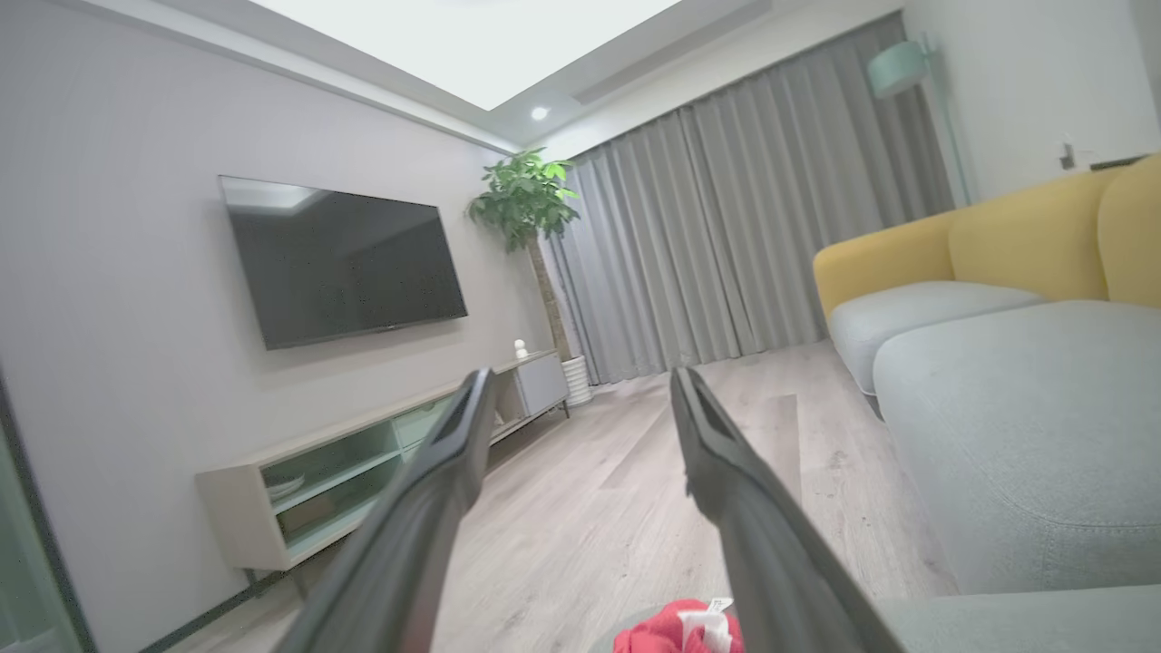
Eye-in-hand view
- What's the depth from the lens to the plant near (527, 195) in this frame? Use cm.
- ~308.4 cm
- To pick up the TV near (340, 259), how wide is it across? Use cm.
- ~71.3 cm
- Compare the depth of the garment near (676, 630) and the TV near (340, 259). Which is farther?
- The TV
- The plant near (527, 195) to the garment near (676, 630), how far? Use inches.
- ~121.9 in
